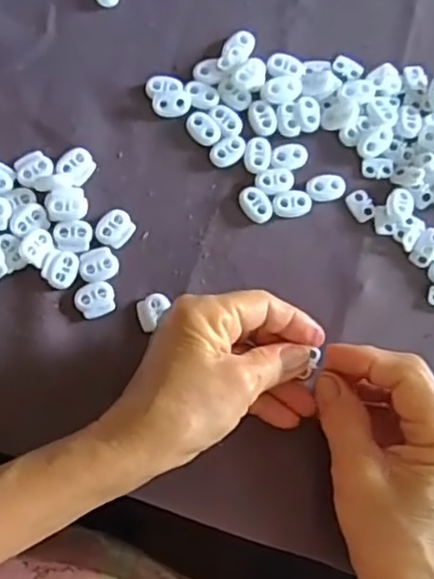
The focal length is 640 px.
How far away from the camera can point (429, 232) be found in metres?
0.401

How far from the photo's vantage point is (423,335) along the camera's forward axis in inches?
15.32

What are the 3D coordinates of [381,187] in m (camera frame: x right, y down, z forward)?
(0.096, -0.060, 0.403)

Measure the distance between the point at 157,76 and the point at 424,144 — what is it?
16.7 cm

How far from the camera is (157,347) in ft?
1.003

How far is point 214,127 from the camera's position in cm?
39.8

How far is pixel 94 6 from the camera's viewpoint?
0.414 m

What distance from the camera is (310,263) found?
0.387 metres

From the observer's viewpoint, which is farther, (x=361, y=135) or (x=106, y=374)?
(x=361, y=135)

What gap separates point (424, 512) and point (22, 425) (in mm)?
198

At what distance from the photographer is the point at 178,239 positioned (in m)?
0.379

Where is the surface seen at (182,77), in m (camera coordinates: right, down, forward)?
(-0.022, -0.129, 0.404)

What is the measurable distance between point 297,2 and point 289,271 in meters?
0.181

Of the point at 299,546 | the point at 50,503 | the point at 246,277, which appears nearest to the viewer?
the point at 50,503

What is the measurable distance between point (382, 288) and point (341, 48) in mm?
158

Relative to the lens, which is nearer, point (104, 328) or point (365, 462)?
point (365, 462)

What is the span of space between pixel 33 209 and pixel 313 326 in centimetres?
17.0

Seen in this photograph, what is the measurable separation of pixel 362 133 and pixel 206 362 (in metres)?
0.193

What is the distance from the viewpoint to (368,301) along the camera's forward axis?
0.386m

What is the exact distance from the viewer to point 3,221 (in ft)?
1.178

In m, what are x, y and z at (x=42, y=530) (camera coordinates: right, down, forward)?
(-0.082, 0.113, 0.287)

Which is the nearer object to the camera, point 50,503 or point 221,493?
point 50,503

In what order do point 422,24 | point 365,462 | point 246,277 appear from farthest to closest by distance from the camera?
point 422,24 > point 246,277 > point 365,462
